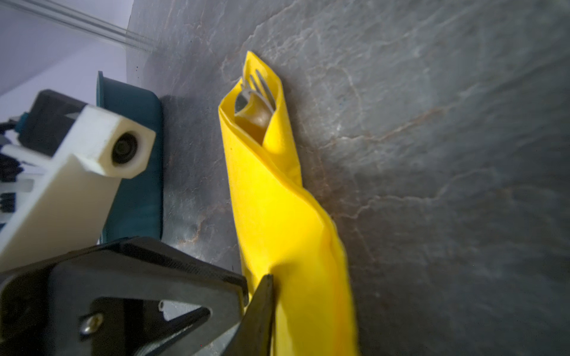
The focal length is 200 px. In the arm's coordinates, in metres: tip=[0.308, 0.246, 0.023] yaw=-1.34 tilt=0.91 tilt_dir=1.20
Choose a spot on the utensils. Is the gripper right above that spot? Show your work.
Utensils: pixel (257, 92)
Going straight down, the gripper lands at: (285, 285)
Error right in the picture: about -0.028 m
Error up in the picture: about 0.093 m
Picture right, in the arm's axes = (cos(yaw), sin(yaw)) = (cos(-1.34), sin(-1.34)) = (0.229, -0.973)
Picture up, in the arm's axes = (-sin(yaw), cos(yaw)) = (0.973, 0.229)
Move = error right * picture right + error up * picture up = -0.028 * (0.229, -0.973) + 0.093 * (0.973, 0.229) = (0.084, 0.049) m
New position = tip + move = (0.308, 0.246) + (0.084, 0.049) = (0.392, 0.295) m
Length of the move = sqrt(0.084^2 + 0.049^2) = 0.097 m
Lined up (within 0.02 m)? 0.097 >= 0.02, so no
